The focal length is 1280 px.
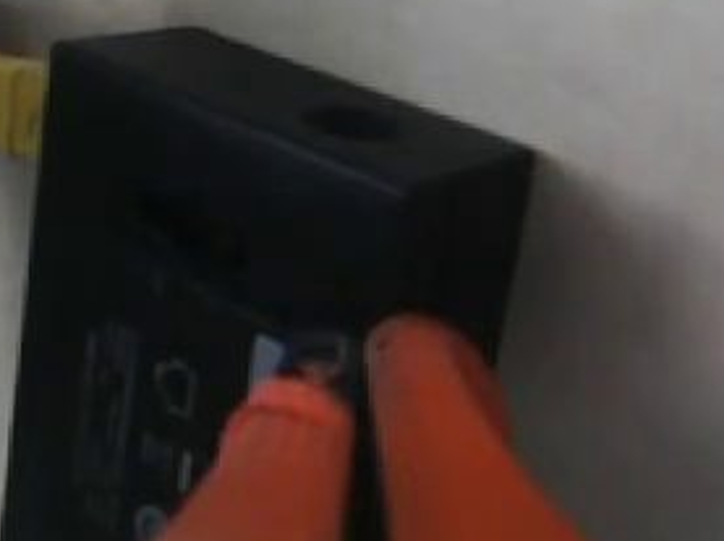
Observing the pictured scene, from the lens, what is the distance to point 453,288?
12.7 centimetres

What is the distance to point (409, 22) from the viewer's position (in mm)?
141

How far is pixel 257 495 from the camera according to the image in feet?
0.291

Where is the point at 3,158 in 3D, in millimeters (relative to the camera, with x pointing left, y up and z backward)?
(54, 17, -194)

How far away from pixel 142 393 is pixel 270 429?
0.155ft

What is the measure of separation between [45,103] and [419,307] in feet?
0.166

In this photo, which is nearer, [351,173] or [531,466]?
[351,173]

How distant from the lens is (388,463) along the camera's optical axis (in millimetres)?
95

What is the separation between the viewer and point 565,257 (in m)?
0.135

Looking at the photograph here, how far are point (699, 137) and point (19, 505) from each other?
0.300 feet

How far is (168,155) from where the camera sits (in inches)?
5.19

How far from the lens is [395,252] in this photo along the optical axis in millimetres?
117

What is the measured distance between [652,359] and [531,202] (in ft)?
0.065

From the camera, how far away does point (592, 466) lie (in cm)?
14.0

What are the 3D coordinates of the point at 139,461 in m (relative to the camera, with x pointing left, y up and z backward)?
(0.024, -0.020, -0.144)

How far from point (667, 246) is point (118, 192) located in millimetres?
57

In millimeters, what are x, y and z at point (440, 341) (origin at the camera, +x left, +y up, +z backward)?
(-7, -6, -115)

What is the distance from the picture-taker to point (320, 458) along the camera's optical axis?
94 mm

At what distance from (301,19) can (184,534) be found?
0.081 m
